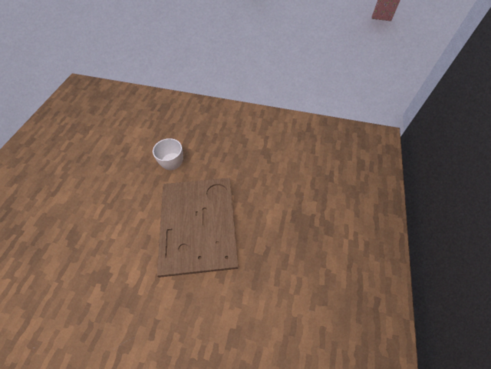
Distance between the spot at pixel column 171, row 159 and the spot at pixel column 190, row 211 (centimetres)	11.3 centimeters
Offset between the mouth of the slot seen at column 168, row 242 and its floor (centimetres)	0.6 centimeters
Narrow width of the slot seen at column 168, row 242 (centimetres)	1.0 centimeters
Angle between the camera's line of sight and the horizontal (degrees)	57 degrees
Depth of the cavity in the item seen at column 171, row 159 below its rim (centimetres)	3.9 centimeters
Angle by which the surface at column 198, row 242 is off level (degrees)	0 degrees
